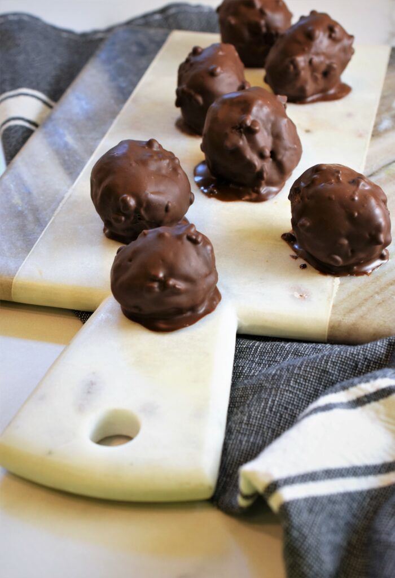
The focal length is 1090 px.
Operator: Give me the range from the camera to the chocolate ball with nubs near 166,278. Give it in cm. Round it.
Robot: approx. 35cm
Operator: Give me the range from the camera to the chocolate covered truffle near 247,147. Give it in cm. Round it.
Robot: approx. 40cm
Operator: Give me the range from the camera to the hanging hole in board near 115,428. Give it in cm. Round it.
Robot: approx. 33cm
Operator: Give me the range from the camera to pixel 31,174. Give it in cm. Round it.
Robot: approx. 44cm
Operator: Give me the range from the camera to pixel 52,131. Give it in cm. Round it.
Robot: approx. 47cm
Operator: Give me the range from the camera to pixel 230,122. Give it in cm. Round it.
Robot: approx. 40cm
